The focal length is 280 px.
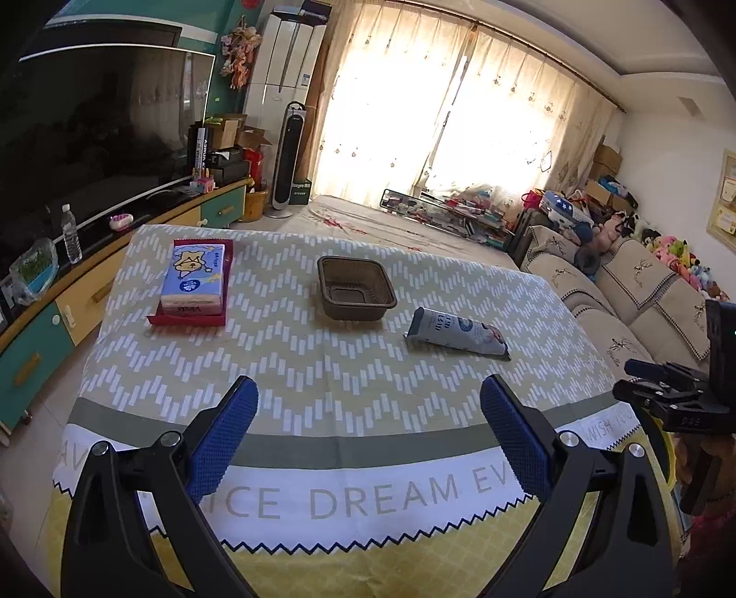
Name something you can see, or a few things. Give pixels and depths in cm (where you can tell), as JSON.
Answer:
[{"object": "patterned tablecloth", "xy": [295, 368], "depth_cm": 20.1}, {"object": "crumpled blue-and-white snack wrapper", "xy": [458, 332], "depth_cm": 24.9}, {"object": "brown plastic tray", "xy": [355, 288], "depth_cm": 29.1}, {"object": "sofa", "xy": [644, 295]}, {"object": "red tray", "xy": [227, 270]}]

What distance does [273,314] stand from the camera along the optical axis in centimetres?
24.1

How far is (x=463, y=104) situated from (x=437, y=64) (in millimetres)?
475

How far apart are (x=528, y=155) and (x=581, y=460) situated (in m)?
3.028

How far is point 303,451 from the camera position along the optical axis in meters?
0.152

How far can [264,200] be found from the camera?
2067mm

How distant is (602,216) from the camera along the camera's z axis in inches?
72.23

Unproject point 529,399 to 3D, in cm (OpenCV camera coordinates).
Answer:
(15.9, 9.4, 23.1)

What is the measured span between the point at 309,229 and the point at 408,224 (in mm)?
907

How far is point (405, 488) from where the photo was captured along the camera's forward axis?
0.146 meters

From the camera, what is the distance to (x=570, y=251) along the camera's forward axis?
1.806 m

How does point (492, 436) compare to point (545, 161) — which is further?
point (545, 161)

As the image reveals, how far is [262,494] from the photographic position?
0.123m

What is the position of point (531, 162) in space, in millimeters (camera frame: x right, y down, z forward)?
(1644, -1396, 2217)

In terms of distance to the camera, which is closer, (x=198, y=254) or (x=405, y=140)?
(x=198, y=254)

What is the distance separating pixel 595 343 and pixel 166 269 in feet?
5.260

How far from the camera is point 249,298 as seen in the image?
24.8 centimetres

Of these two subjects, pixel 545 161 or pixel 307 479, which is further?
pixel 545 161
